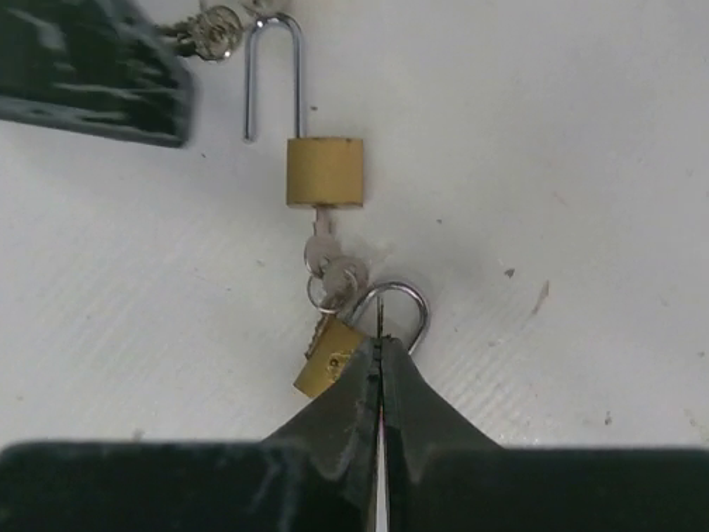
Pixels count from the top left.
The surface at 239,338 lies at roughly 221 mm from the camera.
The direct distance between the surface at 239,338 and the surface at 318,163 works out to 76 mm.
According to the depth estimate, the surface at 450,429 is 84 mm from the camera.
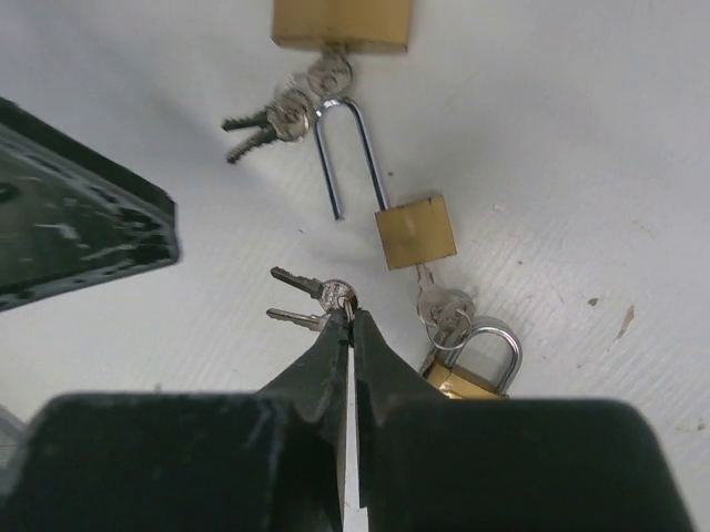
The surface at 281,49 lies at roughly 190 mm from the camera.
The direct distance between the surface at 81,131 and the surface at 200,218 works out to 75 mm.
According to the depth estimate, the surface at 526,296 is 189 mm from the camera.
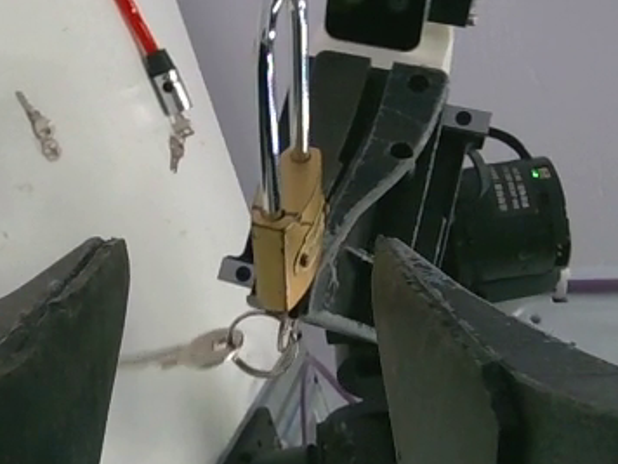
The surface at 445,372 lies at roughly 95 mm from the camera.
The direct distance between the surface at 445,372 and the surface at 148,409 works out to 389 mm.
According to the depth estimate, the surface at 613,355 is 383 mm from the camera.
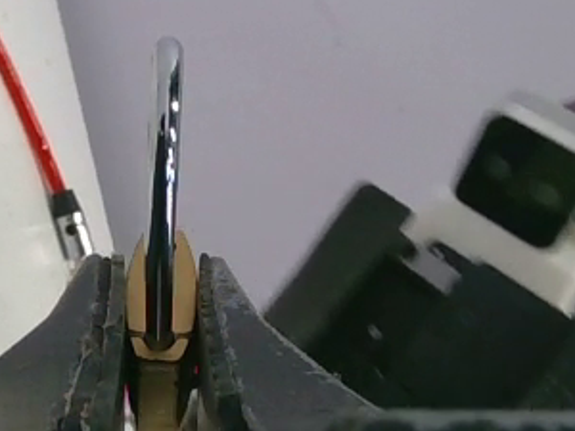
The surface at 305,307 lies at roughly 245 mm from the camera.
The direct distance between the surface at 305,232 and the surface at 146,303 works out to 690 mm.
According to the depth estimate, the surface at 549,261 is 273 mm from the camera.
